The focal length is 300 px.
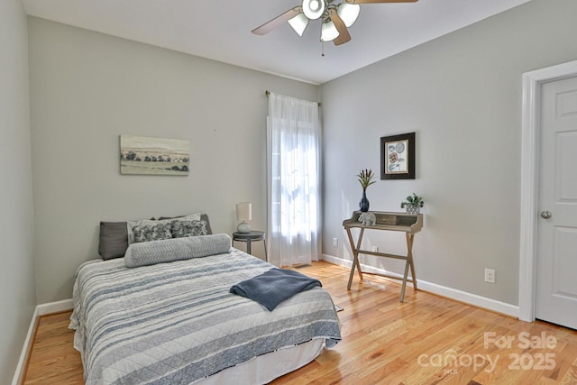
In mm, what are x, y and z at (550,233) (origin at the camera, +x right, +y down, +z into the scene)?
(2219, 344, 2537)

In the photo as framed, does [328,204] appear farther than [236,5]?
Yes

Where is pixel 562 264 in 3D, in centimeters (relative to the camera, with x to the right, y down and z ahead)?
(226, 60, 248)

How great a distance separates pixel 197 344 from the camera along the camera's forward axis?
1561mm

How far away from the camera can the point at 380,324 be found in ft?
8.48

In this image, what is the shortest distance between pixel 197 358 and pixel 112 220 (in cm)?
217

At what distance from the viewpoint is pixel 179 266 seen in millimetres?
2604

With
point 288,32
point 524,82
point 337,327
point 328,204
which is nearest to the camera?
point 337,327

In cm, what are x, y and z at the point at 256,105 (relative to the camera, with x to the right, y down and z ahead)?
(-44, -121, 414)

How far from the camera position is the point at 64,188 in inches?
114

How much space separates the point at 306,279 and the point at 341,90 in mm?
3116

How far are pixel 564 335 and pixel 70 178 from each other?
4.52m

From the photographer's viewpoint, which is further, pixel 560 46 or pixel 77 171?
pixel 77 171

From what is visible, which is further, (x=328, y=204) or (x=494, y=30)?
(x=328, y=204)

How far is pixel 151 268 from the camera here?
2.56m

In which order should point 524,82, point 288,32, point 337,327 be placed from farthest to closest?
point 288,32, point 524,82, point 337,327

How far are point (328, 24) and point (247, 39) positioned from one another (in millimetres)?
1162

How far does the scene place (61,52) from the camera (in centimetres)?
288

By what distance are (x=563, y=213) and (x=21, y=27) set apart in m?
4.68

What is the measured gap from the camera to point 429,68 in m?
3.33

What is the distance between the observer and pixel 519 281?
266 centimetres

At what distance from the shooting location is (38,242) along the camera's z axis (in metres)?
2.79

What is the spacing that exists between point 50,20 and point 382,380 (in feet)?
13.4
